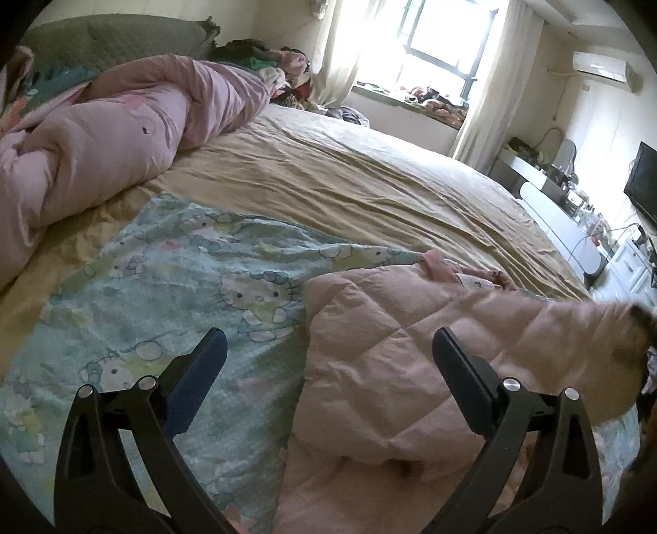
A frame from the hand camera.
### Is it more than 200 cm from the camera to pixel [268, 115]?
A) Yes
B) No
B

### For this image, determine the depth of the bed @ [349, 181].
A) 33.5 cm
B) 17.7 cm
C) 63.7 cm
C

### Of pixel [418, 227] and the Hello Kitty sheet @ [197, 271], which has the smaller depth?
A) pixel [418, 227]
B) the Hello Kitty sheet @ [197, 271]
B

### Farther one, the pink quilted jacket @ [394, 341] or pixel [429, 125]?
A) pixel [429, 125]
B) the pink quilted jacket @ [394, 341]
A

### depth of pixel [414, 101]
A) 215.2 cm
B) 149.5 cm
A

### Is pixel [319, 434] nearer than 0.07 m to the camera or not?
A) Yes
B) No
B

